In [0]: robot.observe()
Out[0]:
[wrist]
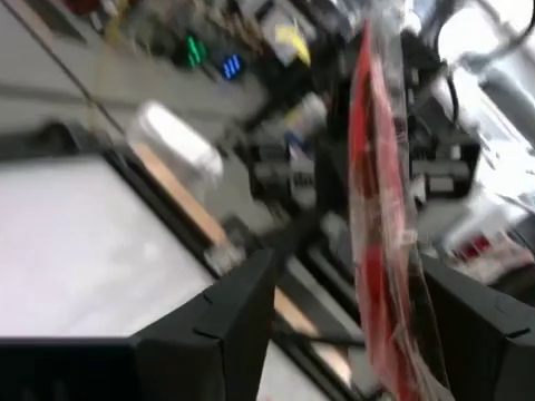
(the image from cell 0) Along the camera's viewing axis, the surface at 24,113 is 2.10m out.
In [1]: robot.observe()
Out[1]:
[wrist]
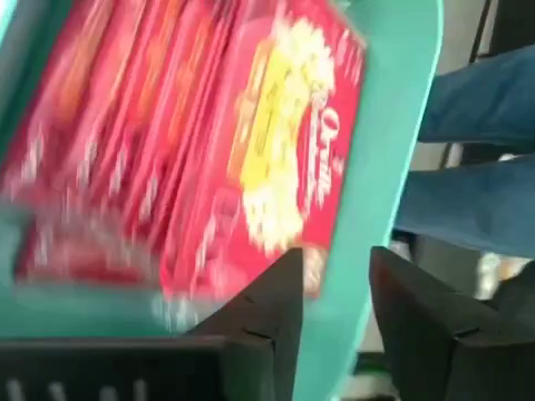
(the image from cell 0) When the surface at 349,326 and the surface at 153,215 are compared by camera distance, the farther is the surface at 349,326.
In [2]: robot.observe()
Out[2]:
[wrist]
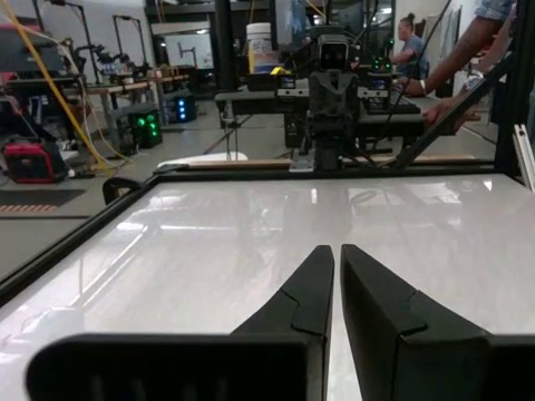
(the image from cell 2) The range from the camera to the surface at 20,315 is 0.39m.
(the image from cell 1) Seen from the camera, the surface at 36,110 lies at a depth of 0.16m.
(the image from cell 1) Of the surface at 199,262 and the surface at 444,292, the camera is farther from the surface at 199,262.
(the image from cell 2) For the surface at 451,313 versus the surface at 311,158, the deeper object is the surface at 311,158.
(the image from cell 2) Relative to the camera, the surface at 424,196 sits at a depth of 0.60m.
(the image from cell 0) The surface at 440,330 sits 0.08m from the camera.
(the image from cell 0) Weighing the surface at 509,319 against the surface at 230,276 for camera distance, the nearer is the surface at 509,319.
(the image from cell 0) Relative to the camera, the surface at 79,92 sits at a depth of 2.69m.
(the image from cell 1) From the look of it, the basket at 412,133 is 0.20m from the camera.
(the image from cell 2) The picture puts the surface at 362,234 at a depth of 0.50m.
